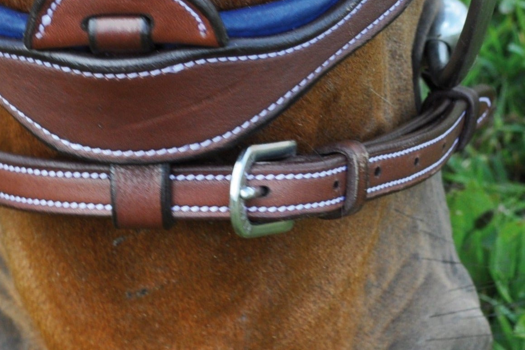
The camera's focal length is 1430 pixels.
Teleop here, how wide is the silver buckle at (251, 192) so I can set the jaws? 2.0 cm
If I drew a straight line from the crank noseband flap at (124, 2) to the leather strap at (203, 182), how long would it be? 5.4 cm
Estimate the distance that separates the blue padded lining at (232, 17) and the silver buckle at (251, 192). 4.7 cm
